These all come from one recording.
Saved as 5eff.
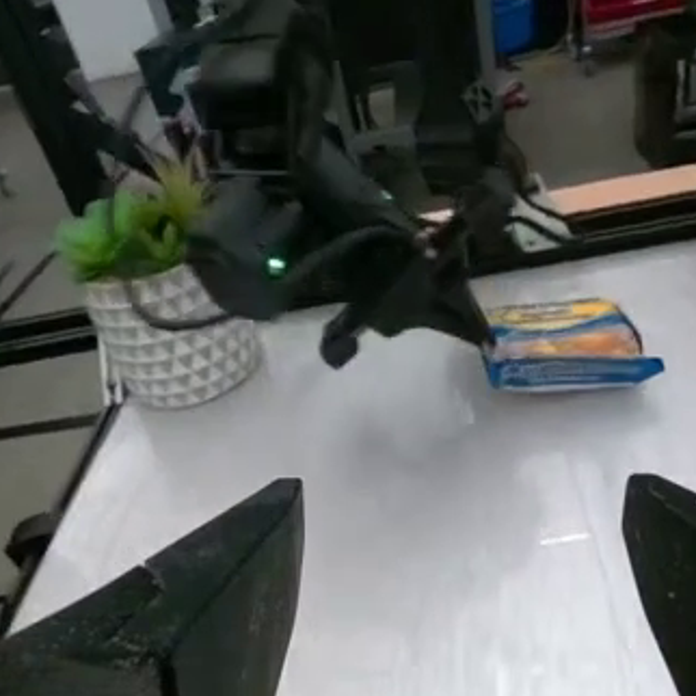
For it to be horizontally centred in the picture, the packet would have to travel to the left.
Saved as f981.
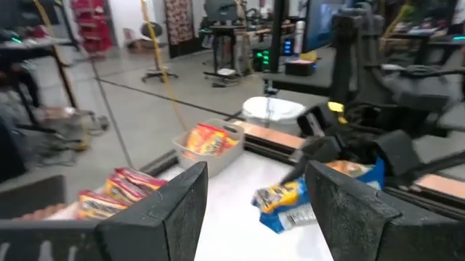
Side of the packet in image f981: left.
